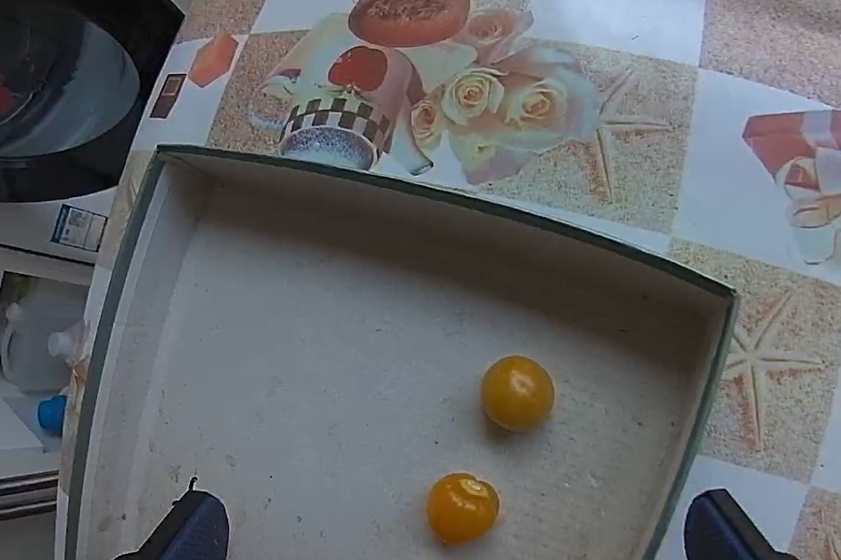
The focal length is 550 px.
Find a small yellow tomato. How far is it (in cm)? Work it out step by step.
Position in the image: (460, 502)
Endpoints: (426, 508), (498, 508)
Size in the image = 498 - 426 = 72 px
True size ~ 2.1 cm
Distance from the camera = focal length * true size / size in the image = 550 * 2.1 / 72 = 16.0 cm
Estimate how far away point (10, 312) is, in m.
0.713
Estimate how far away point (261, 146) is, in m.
0.209
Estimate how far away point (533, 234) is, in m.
0.149
